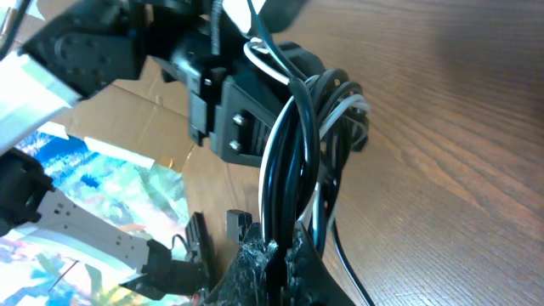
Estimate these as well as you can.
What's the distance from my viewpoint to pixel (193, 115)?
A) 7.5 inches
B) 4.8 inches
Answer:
A)
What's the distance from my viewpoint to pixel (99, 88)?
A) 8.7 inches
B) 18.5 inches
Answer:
A)
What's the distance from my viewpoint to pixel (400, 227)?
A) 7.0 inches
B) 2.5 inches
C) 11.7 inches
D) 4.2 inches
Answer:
C)
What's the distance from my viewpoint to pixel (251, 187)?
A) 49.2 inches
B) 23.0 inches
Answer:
B)
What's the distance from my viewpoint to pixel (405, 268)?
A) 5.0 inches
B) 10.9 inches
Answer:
B)
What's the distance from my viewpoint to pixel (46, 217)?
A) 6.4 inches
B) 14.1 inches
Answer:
B)
